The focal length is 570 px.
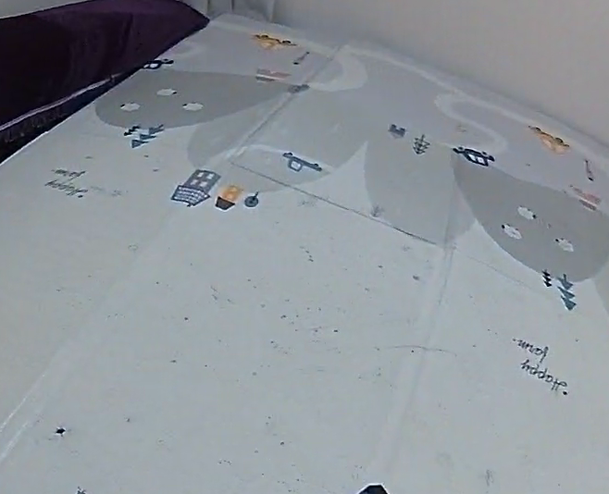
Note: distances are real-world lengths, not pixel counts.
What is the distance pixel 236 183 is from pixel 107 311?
0.34 meters

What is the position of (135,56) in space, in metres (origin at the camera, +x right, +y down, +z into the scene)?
(-0.384, -0.476, 1.298)

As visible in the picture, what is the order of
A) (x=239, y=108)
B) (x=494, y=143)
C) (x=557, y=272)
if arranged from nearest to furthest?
(x=557, y=272) → (x=239, y=108) → (x=494, y=143)

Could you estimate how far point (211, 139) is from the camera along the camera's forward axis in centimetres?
104.0

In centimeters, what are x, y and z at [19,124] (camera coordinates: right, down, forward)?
(-54.5, -26.3, 101.3)

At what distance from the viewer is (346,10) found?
164.5cm

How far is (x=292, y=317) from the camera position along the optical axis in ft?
2.49

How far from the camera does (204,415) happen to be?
62.1 centimetres

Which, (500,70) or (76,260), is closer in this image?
(76,260)

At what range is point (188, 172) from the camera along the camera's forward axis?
93.9 cm

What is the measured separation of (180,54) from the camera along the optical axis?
1409 millimetres

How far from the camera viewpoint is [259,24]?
1654 mm

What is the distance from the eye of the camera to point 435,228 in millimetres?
978

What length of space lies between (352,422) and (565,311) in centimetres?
47.4

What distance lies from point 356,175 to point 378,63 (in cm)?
63.5

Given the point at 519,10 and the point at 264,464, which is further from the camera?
the point at 519,10

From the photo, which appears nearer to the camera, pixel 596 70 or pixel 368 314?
pixel 368 314

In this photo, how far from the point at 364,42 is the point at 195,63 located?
0.56 meters

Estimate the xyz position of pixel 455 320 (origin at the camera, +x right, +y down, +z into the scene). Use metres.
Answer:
(0.227, 0.100, 0.819)

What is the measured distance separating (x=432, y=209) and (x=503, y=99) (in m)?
0.78

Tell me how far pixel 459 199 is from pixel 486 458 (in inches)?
21.66

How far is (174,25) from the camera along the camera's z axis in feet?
4.71

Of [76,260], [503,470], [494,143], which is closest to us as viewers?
[503,470]
